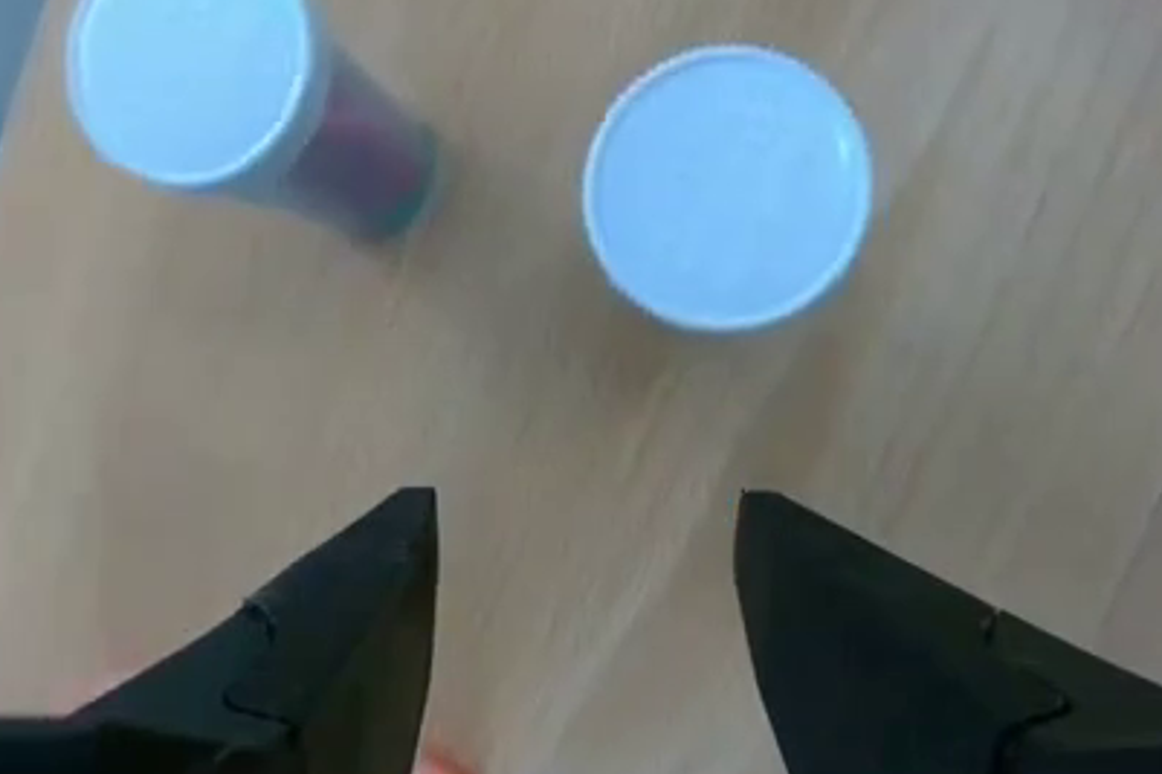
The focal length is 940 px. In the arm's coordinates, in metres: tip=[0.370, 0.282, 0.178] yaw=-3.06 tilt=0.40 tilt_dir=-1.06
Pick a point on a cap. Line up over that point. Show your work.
Cap: pixel (728, 172)
Spot straight below the gripper: (628, 496)
Offset right in the picture ≈ 0.014 m
Offset up in the picture ≈ 0.038 m
Picture right, in the arm's axes = (cos(yaw), sin(yaw)) = (cos(-3.06), sin(-3.06)) = (-0.997, -0.082)
Picture up, in the arm's axes = (-sin(yaw), cos(yaw)) = (0.082, -0.997)
Move = offset right · picture right + offset up · picture up = 0.014 · (-0.997, -0.082) + 0.038 · (0.082, -0.997) = (-0.011, -0.039) m
Goal = tip + move = (0.370, 0.282) + (-0.011, -0.039) = (0.359, 0.243) m
Distance to move = √((-0.011)² + (-0.039)²) = 0.041 m
Lined up to begin with (within 0.02 m)? 0.041 ≥ 0.02, so no
